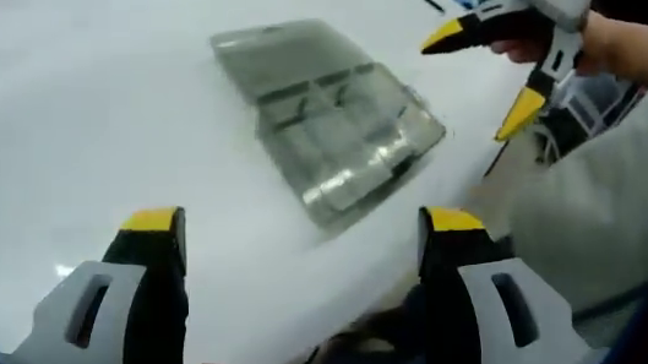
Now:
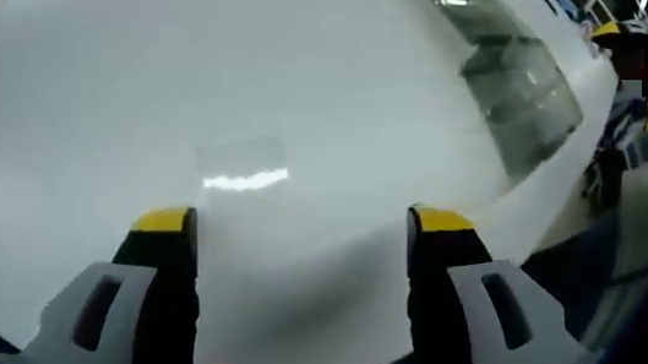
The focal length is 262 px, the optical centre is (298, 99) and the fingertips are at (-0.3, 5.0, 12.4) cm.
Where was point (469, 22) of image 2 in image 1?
[264, 78]
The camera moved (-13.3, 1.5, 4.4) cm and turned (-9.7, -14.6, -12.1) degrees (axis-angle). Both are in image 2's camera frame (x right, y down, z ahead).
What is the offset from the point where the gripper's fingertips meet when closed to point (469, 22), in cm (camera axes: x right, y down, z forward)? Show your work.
Match in image 1: (264, 78)
Lens distortion: too large to triangulate
Depth by eye ≈ 21.2 cm
Right of the camera ≈ 17.2 cm
Down from the camera ≈ -7.7 cm
From the fingertips = (right, down, depth) - fingertips = (17.2, -7.7, 21.2) - (-0.3, 5.0, 12.4) = (17.5, -12.7, 8.8) cm
Between the fingers? no
